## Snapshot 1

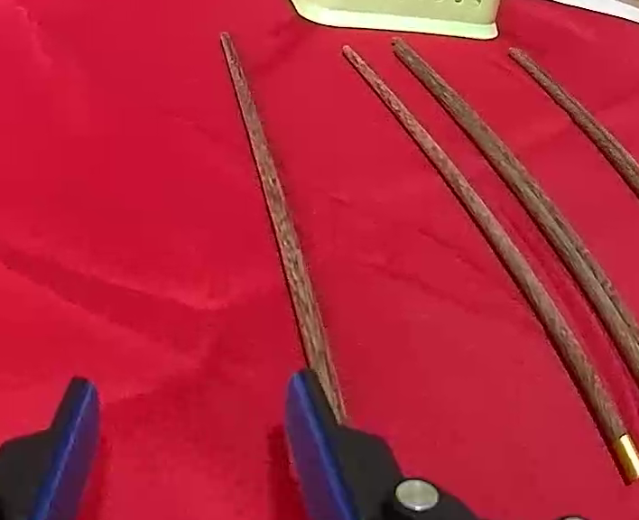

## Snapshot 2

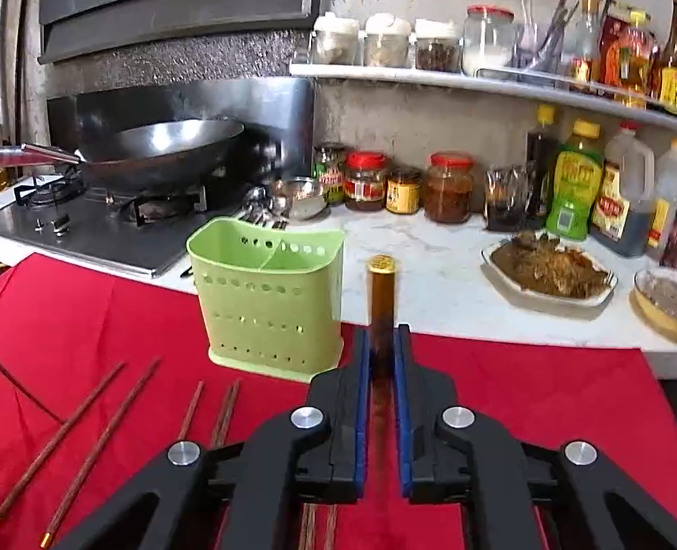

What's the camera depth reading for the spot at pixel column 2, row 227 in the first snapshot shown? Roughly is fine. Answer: 179mm
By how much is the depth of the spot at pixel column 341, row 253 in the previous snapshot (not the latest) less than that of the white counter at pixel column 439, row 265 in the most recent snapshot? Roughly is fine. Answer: 420mm
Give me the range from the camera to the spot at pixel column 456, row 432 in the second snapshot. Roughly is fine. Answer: 69mm
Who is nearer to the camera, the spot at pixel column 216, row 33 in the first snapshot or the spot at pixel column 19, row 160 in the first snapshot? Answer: The spot at pixel column 19, row 160 in the first snapshot
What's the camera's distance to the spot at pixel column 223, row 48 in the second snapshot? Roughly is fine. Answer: 768mm
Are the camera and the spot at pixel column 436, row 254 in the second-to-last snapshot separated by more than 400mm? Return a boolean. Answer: False
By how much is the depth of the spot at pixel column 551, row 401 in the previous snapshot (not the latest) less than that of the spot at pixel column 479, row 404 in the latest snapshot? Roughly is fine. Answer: 194mm
